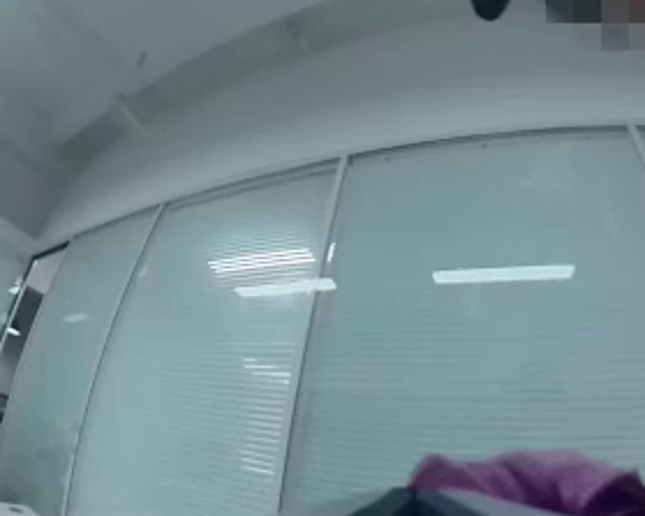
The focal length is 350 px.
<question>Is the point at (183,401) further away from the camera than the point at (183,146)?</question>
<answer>no</answer>
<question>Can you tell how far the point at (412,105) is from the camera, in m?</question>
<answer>1.50</answer>
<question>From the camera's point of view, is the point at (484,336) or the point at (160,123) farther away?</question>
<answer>point at (160,123)</answer>
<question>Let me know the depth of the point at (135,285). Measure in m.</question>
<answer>1.72</answer>
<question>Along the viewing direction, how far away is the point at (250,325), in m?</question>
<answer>1.21</answer>
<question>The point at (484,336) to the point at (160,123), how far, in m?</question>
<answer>2.88</answer>
